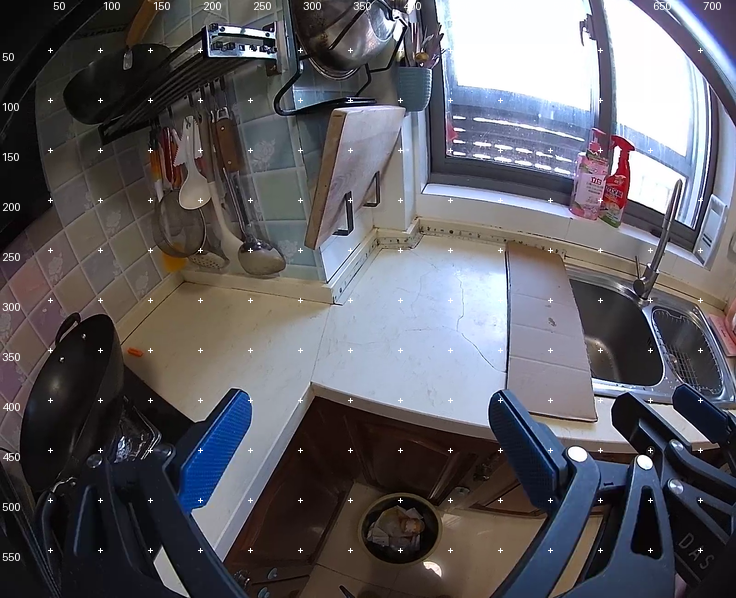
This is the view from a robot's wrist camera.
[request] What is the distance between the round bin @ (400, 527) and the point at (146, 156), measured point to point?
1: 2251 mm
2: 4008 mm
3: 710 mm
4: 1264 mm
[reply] 4: 1264 mm
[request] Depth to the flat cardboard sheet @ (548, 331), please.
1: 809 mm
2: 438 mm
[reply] 2: 438 mm
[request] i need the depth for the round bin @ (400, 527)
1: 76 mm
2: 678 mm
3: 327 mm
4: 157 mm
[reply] 2: 678 mm
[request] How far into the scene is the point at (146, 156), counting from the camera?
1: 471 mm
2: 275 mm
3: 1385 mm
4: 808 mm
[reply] 1: 471 mm
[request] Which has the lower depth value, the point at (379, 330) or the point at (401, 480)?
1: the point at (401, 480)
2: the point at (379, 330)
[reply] 2: the point at (379, 330)
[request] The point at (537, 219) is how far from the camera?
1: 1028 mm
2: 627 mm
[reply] 2: 627 mm
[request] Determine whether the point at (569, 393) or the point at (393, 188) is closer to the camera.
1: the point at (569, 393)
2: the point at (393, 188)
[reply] 1: the point at (569, 393)
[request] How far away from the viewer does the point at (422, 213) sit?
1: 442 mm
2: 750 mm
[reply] 2: 750 mm
